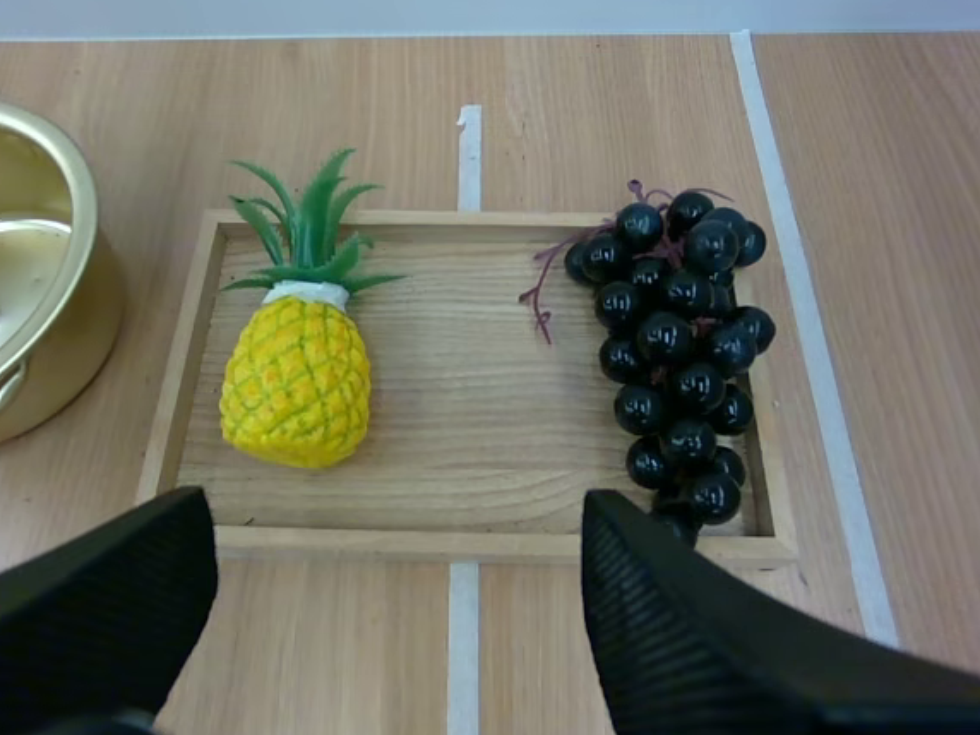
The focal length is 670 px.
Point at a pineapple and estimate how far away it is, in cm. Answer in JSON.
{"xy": [293, 398], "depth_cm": 24.0}
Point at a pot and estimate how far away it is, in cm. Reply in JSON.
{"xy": [19, 283], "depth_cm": 33.7}
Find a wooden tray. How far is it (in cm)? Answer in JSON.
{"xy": [492, 432], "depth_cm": 29.1}
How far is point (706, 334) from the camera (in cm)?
26.0
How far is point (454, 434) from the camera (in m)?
0.291
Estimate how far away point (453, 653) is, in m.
0.262
